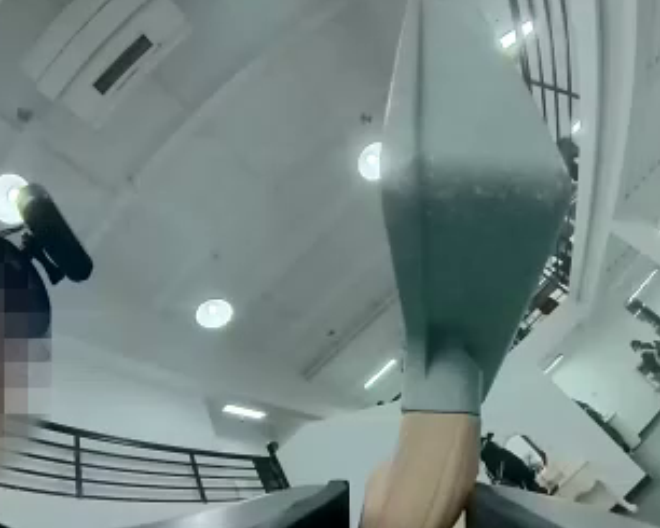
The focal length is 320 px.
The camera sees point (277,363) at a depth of 7056 millimeters.
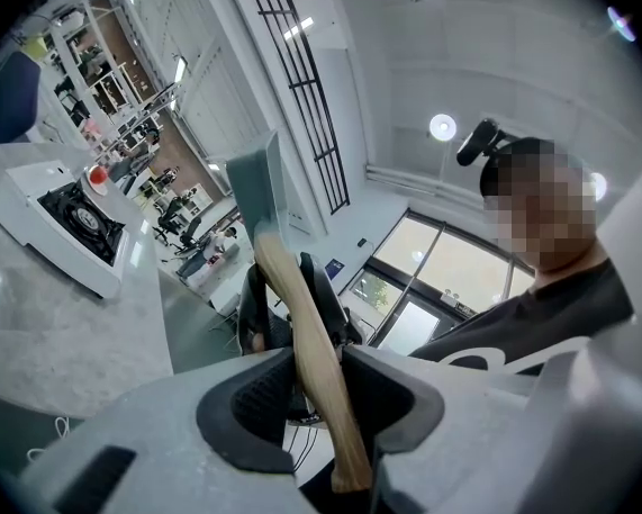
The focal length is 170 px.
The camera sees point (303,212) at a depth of 3033 millimeters.
